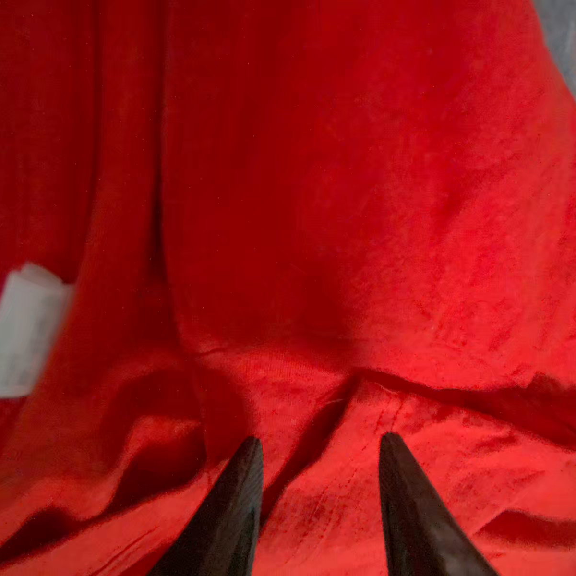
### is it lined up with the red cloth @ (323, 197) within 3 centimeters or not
nope

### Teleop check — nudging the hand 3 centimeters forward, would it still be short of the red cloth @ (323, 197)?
nope

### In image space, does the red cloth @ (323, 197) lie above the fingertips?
yep

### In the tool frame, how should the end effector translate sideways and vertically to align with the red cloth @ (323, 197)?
right by 0.1 centimeters / up by 6.9 centimeters

